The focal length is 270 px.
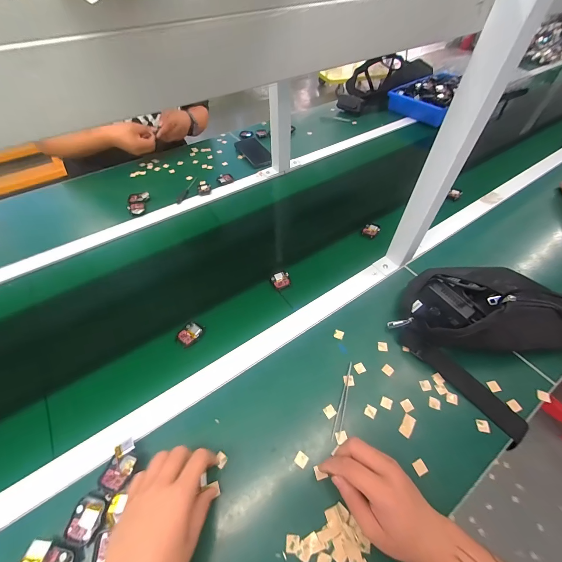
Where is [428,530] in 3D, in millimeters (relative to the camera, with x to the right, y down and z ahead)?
(153, 258, 280)

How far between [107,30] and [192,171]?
0.732m

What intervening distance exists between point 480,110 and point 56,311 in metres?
0.794

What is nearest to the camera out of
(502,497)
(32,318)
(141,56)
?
(141,56)

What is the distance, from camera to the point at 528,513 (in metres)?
0.900

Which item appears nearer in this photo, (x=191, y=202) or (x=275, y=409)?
(x=275, y=409)

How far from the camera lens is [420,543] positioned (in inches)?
10.87

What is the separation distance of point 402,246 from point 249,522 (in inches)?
19.73

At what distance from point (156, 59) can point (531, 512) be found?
4.879ft

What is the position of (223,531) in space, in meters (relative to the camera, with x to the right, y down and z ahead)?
(-0.069, 0.300, 0.324)

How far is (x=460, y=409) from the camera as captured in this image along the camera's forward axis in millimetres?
404

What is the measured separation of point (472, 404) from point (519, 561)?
0.926 m

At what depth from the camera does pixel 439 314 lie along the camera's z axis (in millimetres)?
431

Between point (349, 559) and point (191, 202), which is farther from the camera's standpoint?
point (191, 202)

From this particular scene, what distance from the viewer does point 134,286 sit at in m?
0.651

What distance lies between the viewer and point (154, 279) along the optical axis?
675 mm

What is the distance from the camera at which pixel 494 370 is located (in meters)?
0.425

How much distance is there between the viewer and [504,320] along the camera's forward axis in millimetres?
409

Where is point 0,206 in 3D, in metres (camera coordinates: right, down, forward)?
(-0.893, -0.237, 0.862)

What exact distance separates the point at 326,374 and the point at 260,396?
0.109 m

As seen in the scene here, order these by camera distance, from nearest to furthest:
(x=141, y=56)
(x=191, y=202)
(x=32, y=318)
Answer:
(x=141, y=56) < (x=32, y=318) < (x=191, y=202)

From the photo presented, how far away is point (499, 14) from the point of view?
11.26 inches

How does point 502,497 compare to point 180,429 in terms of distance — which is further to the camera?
point 502,497
